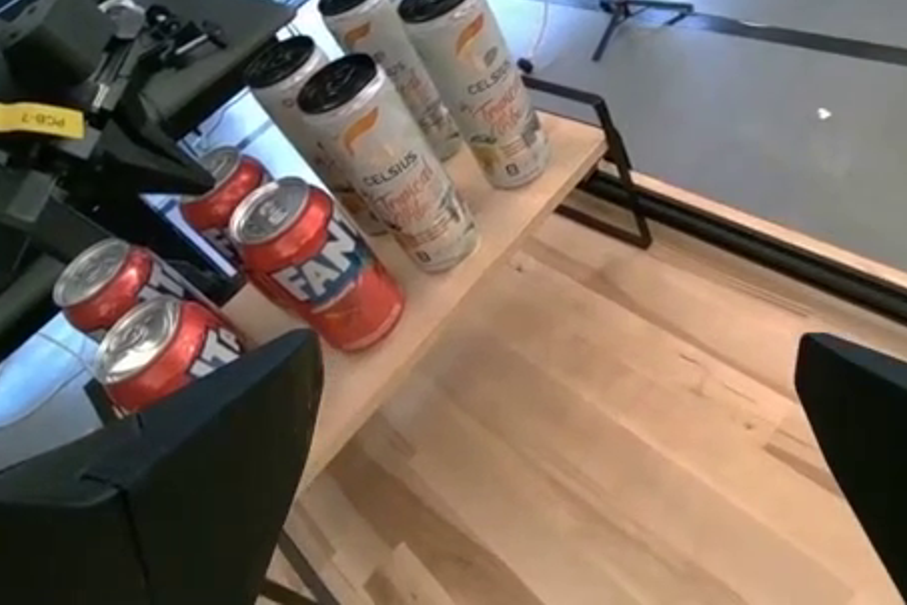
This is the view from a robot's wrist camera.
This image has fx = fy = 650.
Is the cans to the gripper's left or to its right?
left
How far in front of the tool tip does the cans sit along the gripper's pointing direction, ignoring sideways offset (meters)? Digits only.
0.266
